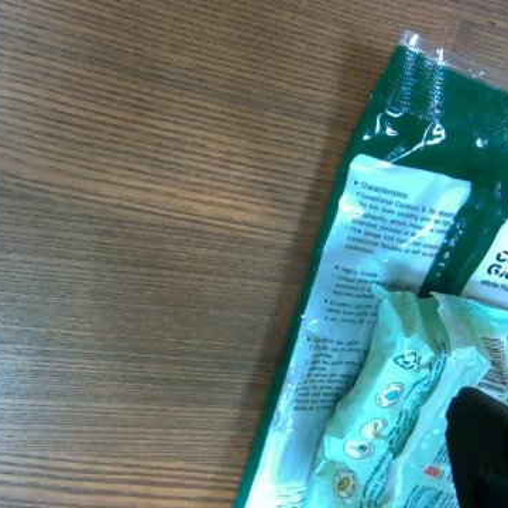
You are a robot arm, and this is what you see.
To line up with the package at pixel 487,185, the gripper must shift right.
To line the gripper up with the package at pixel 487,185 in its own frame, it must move 16 millimetres up.
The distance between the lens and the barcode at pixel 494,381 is 184 millimetres.
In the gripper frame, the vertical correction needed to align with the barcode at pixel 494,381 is 55 millimetres down.
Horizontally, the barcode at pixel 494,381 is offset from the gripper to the right.
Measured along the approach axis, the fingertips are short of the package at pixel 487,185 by 108 millimetres.
